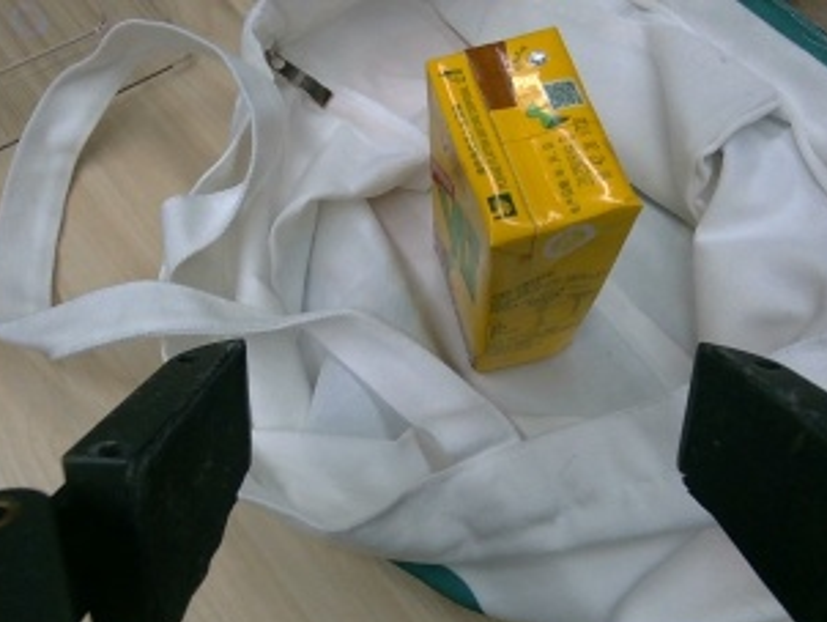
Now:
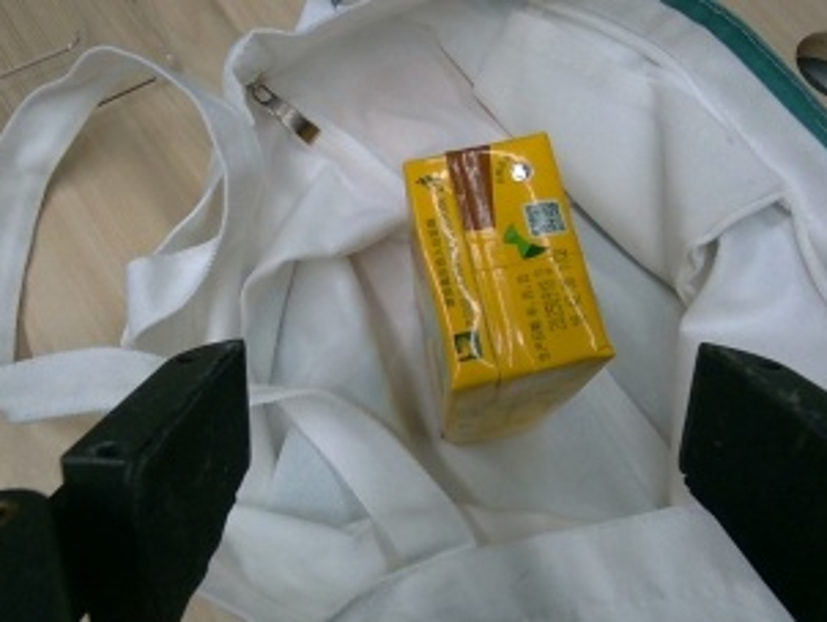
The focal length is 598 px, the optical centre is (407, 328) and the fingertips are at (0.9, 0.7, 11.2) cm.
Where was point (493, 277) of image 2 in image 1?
[520, 146]
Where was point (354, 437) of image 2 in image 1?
[389, 355]
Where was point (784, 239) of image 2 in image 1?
[785, 148]
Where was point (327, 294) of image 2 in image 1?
[351, 234]
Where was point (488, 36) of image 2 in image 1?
[485, 2]
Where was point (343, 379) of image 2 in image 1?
[374, 306]
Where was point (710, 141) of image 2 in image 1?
[704, 64]
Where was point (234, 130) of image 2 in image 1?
[257, 80]
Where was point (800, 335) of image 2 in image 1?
[811, 233]
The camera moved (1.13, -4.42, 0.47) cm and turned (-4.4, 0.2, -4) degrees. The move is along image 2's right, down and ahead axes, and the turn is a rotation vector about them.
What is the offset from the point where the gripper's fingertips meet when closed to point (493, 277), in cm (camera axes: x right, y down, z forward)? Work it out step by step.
Same point in image 1: (520, 146)
Lens distortion: small
Corrected for the turn = (520, 146) rotated by (4.4, -0.2, 4) degrees = (535, 103)
Parallax in y = 103 − 277 = -174 px
Pixels from centre = 103 − 328 = -225 px
Depth = (focal length × move down − pixels from centre × move ahead) / parallax = (598 × (-4.42) − (-225) × 0.47) / (-174) = (-2643.16 − (-105.75)) / (-174) = -2537.41 / (-174) = 14.6 cm
Right of the camera = (x − centre x) × depth / focal length = (493 − 407) × 14.6 / 598 = 2.1 cm
Down from the camera = (y − centre y) × depth / focal length = (277 − 328) × 14.6 / 598 = -1.2 cm
From the fingertips = (right, down, depth) − fingertips = (2.1, -1.2, 14.6) − (0.9, 0.7, 11.2) = (1.2, -1.9, 3.4) cm
Between the fingers? no
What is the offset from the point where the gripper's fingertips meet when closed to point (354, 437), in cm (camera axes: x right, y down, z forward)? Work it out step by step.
Same point in image 1: (389, 355)
Lens distortion: small
Corrected for the turn = (389, 355) rotated by (4.4, -0.2, 4) degrees = (387, 308)
Parallax in y = 308 − 437 = -129 px
Pixels from centre = 308 − 328 = -20 px
Depth = (focal length × move down − pixels from centre × move ahead) / parallax = (598 × (-4.42) − (-20) × 0.47) / (-129) = (-2643.16 − (-9.4)) / (-129) = -2633.76 / (-129) = 20.4 cm
Right of the camera = (x − centre x) × depth / focal length = (354 − 407) × 20.4 / 598 = -1.8 cm
Down from the camera = (y − centre y) × depth / focal length = (437 − 328) × 20.4 / 598 = 3.7 cm
From the fingertips = (right, down, depth) − fingertips = (-1.8, 3.7, 20.4) − (0.9, 0.7, 11.2) = (-2.7, 3.0, 9.2) cm
Between the fingers? no
